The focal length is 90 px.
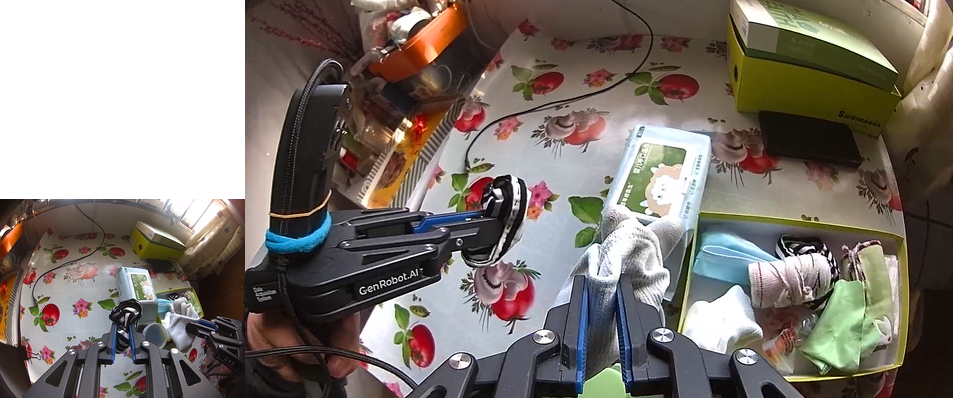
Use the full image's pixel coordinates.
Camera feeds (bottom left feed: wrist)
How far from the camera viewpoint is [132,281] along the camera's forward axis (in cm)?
24.2

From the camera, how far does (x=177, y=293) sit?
34.3 centimetres

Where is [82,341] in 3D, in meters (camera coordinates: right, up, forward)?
(-0.102, -0.103, 0.217)

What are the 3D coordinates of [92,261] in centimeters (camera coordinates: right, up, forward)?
(-10.8, 14.8, 31.7)

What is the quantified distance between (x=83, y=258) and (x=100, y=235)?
0.20 meters

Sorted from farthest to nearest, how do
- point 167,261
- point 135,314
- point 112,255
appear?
point 167,261 > point 112,255 > point 135,314

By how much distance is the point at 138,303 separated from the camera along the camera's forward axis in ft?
0.40

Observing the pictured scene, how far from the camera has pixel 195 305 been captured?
12.22 inches

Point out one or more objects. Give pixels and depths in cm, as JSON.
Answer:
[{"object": "bench", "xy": [73, 284], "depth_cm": 26.6}, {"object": "round lidded tub", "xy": [155, 334], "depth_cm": 21.2}]

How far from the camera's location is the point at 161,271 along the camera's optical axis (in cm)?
38.1

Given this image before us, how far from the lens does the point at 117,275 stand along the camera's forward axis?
0.947ft

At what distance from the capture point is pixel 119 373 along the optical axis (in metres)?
0.20

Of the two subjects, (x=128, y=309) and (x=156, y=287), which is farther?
(x=156, y=287)

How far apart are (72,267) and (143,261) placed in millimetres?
295

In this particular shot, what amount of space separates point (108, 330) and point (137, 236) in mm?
401

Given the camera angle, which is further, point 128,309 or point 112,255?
point 112,255

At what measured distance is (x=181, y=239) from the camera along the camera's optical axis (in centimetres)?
42.7

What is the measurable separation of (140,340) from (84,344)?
0.620 feet
